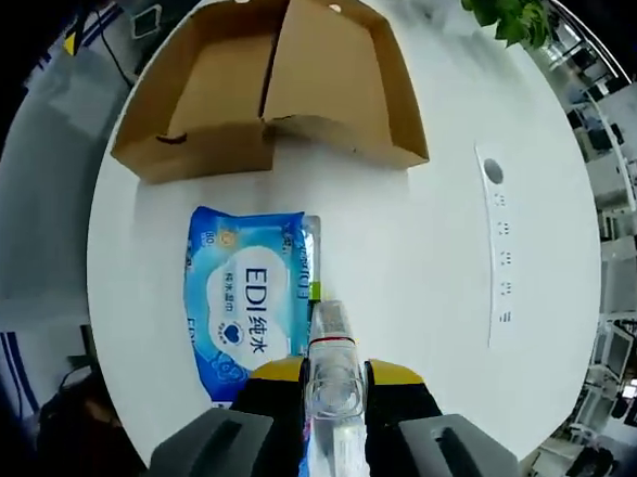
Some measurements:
**How far would I have to move to get from pixel (380, 416) to pixel (262, 243) in a straight line, in mm?**
In the real scene, pixel (380, 416) and pixel (262, 243) are separated by 156 mm, point to point.

**What's the distance to pixel (253, 120) from the camera position, in mm?**
The z-distance from the camera to pixel (253, 120) is 144 mm.

**In this picture, how far from the camera is pixel (291, 68), in mm?**
The distance from the camera to pixel (291, 68) is 162 mm.

